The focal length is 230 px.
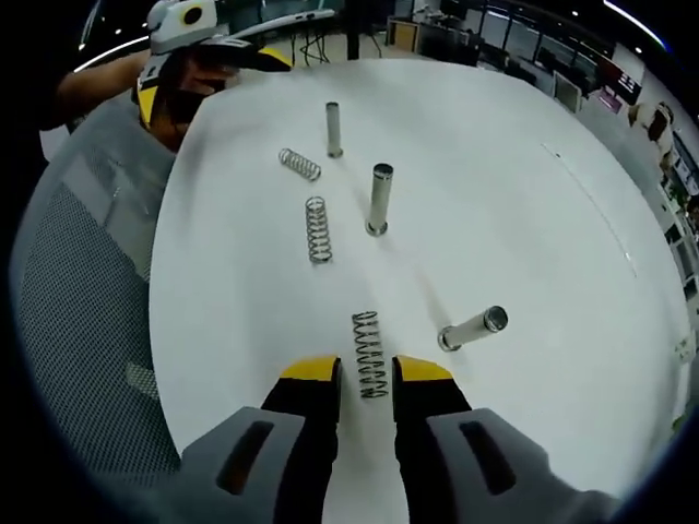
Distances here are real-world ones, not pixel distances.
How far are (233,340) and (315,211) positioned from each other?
0.112 m

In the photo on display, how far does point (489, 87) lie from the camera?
0.401m

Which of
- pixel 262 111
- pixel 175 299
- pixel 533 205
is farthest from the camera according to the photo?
pixel 262 111

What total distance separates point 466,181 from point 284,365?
0.722ft

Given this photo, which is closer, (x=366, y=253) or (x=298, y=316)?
(x=298, y=316)

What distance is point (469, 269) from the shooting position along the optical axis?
6.16 inches

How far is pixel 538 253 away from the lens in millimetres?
163

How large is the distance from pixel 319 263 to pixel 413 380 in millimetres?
100

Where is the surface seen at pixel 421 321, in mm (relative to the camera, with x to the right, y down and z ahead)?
(39, 39, 139)

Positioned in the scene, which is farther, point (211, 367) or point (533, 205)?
point (533, 205)

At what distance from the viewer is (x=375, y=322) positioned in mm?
138

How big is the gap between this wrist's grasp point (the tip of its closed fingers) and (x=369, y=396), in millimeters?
20

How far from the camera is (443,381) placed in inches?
3.20

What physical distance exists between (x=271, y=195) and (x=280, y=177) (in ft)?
0.081

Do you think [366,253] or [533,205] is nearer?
[366,253]

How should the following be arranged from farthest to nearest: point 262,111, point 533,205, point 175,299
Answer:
point 262,111, point 533,205, point 175,299

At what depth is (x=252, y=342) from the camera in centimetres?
13.0

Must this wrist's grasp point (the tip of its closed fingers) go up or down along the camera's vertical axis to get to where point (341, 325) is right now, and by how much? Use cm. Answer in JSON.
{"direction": "up", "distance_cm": 2.1}

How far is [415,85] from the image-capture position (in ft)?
1.109

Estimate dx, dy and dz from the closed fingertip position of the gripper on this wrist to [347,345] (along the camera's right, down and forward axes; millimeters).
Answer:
(-11, -10, 6)

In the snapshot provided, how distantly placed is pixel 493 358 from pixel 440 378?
70mm

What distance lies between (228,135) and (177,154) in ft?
0.323

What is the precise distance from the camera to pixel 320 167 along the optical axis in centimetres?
20.7

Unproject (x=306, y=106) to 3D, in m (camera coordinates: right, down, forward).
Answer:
(-0.077, -0.224, 0.281)

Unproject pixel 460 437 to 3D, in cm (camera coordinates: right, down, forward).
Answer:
(2.9, 5.2, 4.7)

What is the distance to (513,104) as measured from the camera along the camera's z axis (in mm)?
359

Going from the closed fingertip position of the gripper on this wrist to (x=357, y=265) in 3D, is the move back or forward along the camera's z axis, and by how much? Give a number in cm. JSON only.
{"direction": "forward", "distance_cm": 3.2}
